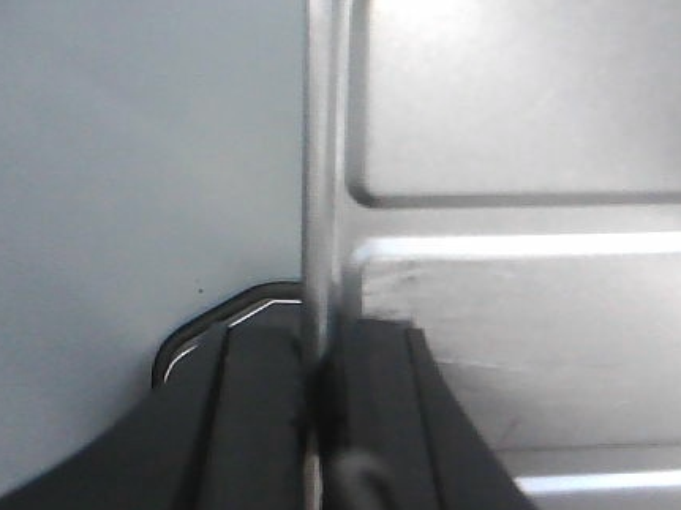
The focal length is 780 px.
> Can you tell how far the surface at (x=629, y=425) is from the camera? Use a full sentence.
The range from the camera to the surface at (x=629, y=425) is 14.6 centimeters.
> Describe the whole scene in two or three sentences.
The black fingers of a gripper reach up from the bottom, by the edge of a shiny silver panel with recessed sections that fills the right side. On the left is a plain blue-grey surface, with a dark curved shape that has a bright line along it partly hidden behind the fingers.
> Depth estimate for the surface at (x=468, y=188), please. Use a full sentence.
Along the camera's viewing axis, the surface at (x=468, y=188) is 13.1 centimeters out.
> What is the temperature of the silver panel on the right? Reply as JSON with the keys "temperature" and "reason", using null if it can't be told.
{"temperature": null, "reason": "The photo doesn't show how hot or cold the panel is."}
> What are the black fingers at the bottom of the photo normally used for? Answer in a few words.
Gripping and holding things
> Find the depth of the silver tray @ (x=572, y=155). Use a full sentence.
The depth of the silver tray @ (x=572, y=155) is 13.1 centimeters.
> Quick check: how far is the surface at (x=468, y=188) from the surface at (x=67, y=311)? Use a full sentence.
Between the surface at (x=468, y=188) and the surface at (x=67, y=311), the distance is 87.0 centimeters.
